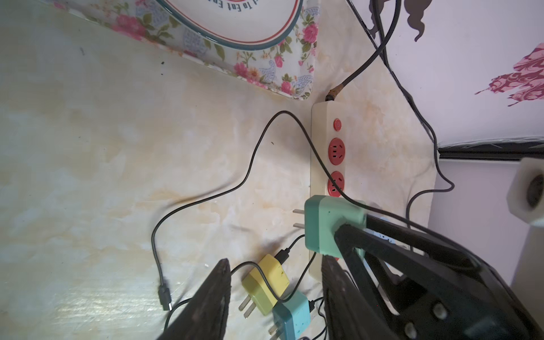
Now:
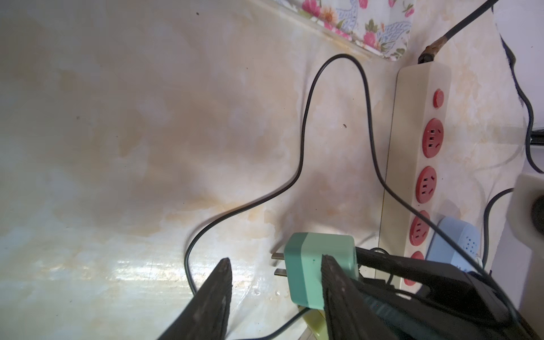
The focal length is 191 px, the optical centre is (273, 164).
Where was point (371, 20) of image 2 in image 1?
[286, 74]
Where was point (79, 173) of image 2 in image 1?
[77, 172]
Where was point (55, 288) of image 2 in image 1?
[52, 252]
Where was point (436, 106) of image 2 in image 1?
[336, 130]
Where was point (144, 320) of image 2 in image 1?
[116, 282]
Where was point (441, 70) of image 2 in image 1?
[338, 105]
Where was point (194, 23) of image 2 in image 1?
[159, 79]
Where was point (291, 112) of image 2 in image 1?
[230, 134]
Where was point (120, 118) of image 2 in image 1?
[107, 137]
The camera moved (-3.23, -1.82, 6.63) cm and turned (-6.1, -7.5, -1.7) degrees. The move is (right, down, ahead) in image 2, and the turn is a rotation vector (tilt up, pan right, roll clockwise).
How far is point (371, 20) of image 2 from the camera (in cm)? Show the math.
In image 1: (286, 74)
Lens distortion: small, but non-square pixels can throw off triangulation
Depth ≈ 16.2 cm
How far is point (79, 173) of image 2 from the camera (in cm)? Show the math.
In image 1: (77, 172)
Lens distortion: small
Corrected for the turn = (77, 172) rotated by (6.1, 7.5, 1.7) degrees = (122, 147)
Parallax in x = 122 - 79 = 43 px
Pixels from centre = 122 - 273 = -151 px
Depth = (focal length * move right - pixels from centre * move ahead) / parallax = (191 * (-3.23) - (-151) * 6.63) / 43 = (-616.93 - (-1001.13)) / 43 = 384.2 / 43 = 8.9 cm
